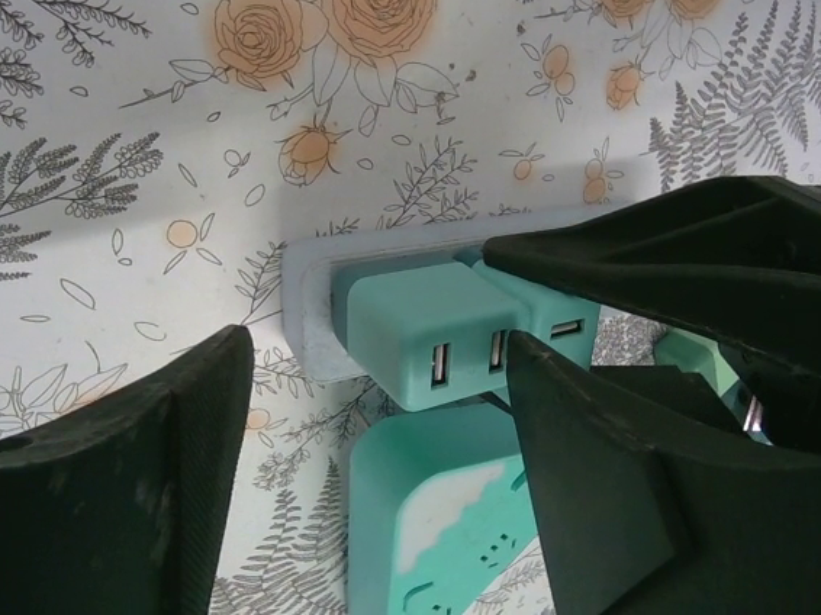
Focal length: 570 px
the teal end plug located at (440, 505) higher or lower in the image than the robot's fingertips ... lower
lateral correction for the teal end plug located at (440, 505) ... right
